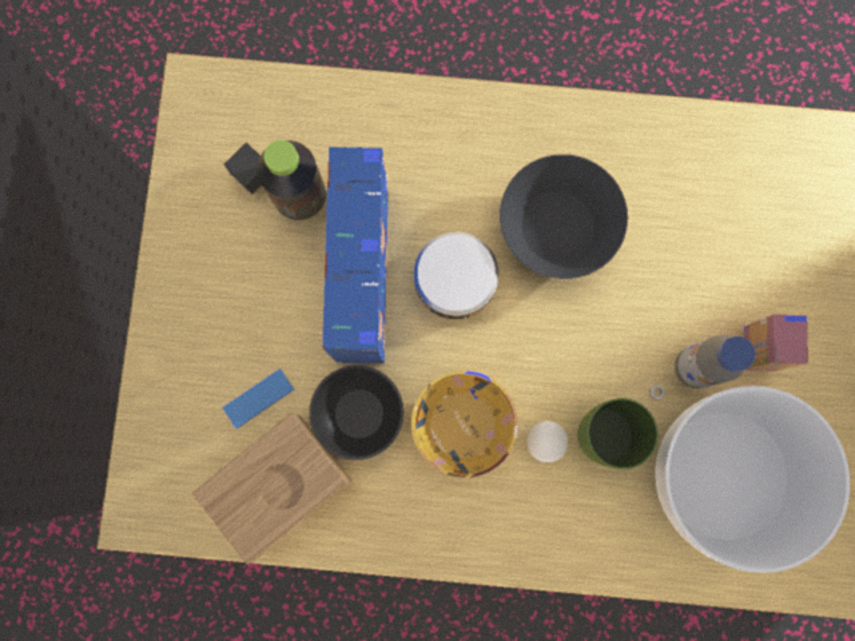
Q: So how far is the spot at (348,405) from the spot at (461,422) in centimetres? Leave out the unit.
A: 11.5
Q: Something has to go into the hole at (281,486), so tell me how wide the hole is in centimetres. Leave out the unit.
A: 4.2
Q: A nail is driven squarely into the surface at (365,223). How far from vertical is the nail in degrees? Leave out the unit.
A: 0
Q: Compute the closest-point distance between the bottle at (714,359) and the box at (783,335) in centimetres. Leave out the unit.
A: 2.7
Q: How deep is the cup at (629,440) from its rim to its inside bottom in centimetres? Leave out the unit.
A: 8.2
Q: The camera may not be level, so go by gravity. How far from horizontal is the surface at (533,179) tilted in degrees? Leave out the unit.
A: 59
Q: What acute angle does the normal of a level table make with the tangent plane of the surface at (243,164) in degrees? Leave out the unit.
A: 90
